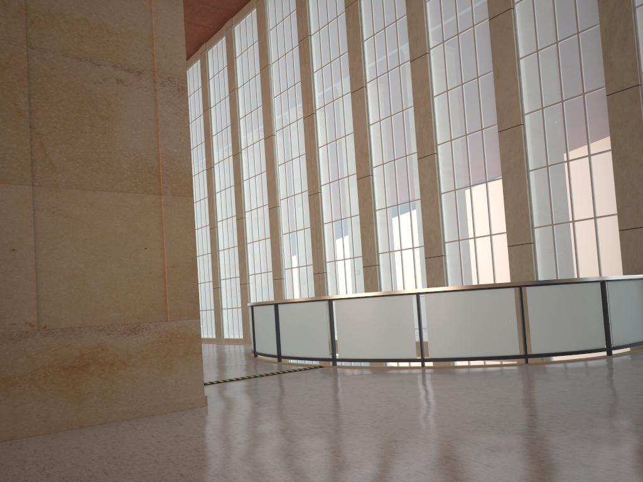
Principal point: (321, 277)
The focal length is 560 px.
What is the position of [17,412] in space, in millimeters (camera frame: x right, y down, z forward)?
(-4159, 1845, 7611)

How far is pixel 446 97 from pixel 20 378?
15.7 meters

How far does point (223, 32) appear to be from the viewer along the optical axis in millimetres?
30889

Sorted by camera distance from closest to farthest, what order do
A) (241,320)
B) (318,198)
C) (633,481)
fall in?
1. (633,481)
2. (318,198)
3. (241,320)

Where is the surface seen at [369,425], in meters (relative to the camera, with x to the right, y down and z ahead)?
(0.60, 1.86, 6.95)

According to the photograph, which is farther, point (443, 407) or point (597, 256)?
point (597, 256)

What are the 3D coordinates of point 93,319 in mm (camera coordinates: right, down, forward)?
(-3420, 635, 8326)

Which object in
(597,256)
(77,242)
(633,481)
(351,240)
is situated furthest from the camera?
(351,240)

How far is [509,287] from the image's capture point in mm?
11920

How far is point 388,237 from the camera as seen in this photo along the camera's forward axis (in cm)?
2094

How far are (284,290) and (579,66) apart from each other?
15.9 meters

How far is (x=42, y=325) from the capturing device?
7.91m

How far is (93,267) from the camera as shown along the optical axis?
27.5 feet

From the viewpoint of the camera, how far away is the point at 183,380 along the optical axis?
9.07 meters

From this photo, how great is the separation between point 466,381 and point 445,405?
2263 millimetres

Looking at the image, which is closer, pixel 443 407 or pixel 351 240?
pixel 443 407

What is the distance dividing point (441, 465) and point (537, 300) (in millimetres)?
7745

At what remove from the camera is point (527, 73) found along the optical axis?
16221mm

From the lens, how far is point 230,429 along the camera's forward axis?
727cm

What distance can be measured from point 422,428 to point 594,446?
189cm

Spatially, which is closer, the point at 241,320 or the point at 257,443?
the point at 257,443

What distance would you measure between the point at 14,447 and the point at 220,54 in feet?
93.6

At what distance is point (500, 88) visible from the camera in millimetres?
16781
